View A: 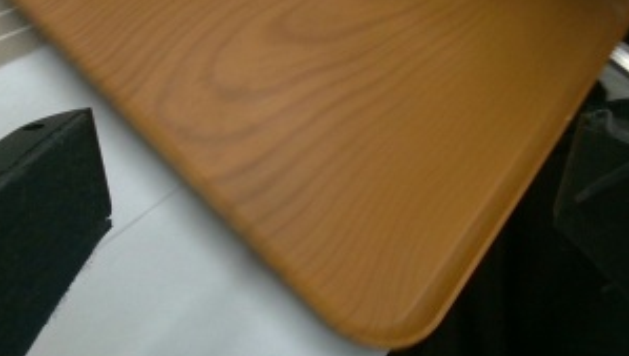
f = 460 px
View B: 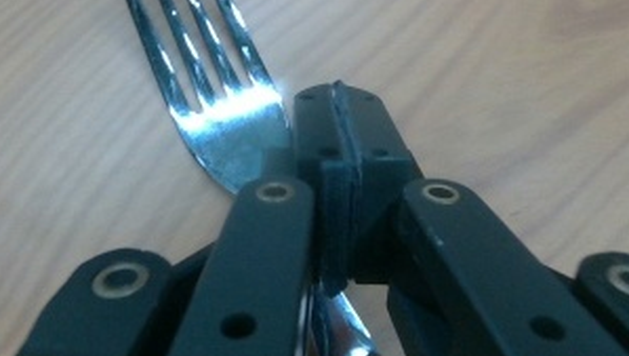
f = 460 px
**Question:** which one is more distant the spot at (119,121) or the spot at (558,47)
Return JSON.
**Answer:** {"answer": "spot at (558,47)"}

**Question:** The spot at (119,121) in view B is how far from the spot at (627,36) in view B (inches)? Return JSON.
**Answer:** {"answer_in": 5.3}

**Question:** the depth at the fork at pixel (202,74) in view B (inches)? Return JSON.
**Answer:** {"answer_in": 4.1}

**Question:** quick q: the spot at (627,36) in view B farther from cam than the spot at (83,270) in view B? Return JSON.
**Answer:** {"answer": true}

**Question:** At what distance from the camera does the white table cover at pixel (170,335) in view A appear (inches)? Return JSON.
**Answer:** {"answer_in": 6.4}

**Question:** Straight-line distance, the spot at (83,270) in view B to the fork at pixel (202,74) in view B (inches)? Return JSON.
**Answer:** {"answer_in": 2.2}

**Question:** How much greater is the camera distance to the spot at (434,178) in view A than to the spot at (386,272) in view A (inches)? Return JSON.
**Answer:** {"answer_in": 1.3}

